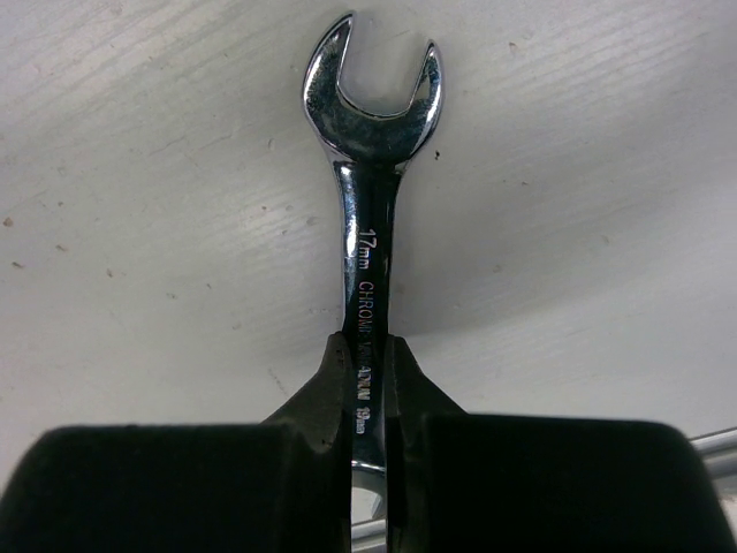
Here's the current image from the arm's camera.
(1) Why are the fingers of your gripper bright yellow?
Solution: They aren't yellow; my gripper's fingers are black.
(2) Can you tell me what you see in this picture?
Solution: I see a shiny metal tool with engraved lettering between two black gripper fingers, over a pale, scuffed surface with small specks on it.
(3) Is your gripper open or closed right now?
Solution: It looks nearly closed, with only a narrow gap between the fingertips.
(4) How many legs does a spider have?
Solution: A spider has eight legs.
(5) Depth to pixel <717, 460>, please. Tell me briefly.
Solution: The depth is 18.6 centimetres.
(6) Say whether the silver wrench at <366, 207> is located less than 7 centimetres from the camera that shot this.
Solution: no
